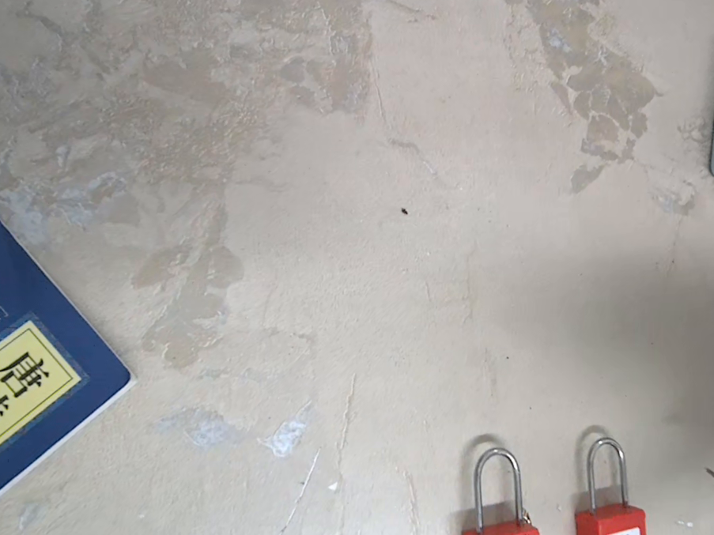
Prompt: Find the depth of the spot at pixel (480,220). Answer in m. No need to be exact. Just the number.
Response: 0.32

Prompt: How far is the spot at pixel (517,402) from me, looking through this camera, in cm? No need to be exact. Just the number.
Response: 31

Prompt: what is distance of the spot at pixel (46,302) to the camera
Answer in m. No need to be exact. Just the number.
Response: 0.23

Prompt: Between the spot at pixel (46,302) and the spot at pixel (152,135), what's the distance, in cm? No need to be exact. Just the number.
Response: 9

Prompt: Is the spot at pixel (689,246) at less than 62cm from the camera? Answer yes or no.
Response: Yes

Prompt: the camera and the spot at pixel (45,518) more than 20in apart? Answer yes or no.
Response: No

